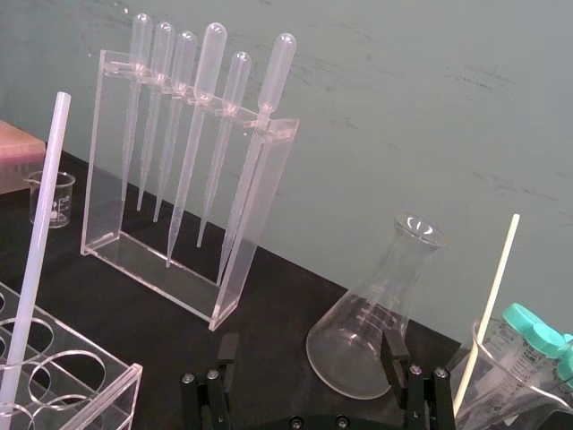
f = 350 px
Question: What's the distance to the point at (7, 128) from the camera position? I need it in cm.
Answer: 40.1 cm.

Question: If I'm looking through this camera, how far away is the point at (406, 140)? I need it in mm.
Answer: 599 mm.

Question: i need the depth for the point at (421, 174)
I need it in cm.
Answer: 60.8 cm.

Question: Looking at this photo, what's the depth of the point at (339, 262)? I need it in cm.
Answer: 71.1 cm.

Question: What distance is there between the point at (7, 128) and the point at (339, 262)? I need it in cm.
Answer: 55.8 cm.

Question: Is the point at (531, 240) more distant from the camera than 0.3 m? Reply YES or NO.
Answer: YES.

